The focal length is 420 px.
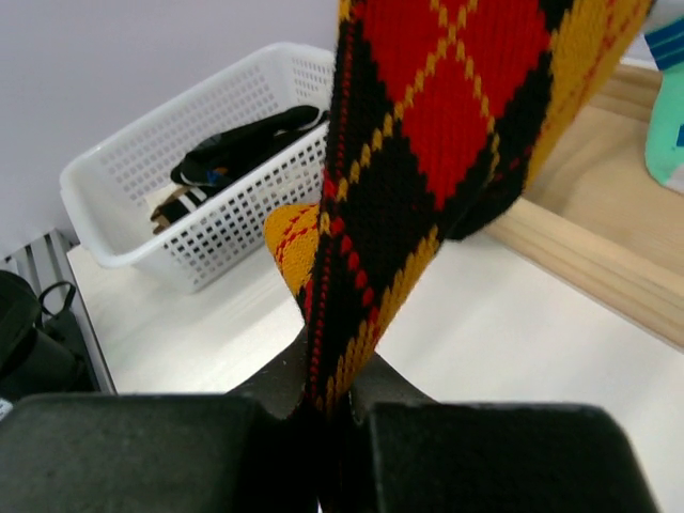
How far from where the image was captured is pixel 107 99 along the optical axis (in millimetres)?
589

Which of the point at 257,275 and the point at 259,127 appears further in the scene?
the point at 259,127

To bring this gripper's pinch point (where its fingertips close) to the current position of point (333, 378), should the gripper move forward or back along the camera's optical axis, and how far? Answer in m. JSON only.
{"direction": "back", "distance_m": 0.073}

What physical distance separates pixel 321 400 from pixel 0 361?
1.258 feet

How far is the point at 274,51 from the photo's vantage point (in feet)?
1.912

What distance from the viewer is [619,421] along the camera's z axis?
268mm

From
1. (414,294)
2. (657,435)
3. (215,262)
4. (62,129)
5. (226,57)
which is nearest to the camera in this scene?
(657,435)

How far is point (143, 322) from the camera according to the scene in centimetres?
44.8

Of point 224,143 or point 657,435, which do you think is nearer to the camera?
point 657,435

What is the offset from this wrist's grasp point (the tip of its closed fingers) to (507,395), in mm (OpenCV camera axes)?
(122, 77, 149)

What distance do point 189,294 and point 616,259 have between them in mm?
392

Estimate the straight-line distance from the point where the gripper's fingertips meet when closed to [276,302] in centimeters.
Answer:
27.4

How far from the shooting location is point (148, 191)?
567mm

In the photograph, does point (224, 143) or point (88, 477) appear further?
point (224, 143)

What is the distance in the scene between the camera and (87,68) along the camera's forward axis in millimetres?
558

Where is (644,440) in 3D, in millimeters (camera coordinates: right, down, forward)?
(189, 112, 258)

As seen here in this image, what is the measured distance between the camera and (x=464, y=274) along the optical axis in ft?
1.235

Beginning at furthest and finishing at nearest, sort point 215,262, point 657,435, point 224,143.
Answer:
point 224,143 → point 215,262 → point 657,435

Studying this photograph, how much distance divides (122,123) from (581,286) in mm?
631

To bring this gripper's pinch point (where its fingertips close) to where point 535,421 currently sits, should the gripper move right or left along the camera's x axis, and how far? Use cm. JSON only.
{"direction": "right", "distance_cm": 1.9}

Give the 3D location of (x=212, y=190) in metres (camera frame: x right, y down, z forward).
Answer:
(-0.158, -0.084, 0.509)

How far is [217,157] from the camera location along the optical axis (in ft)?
1.601

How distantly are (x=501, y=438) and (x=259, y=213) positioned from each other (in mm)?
419

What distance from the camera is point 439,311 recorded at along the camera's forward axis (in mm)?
358

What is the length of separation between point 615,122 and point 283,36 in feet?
1.691

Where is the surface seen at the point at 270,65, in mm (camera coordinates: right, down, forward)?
(-101, -276, 591)

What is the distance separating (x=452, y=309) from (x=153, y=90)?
1.783ft
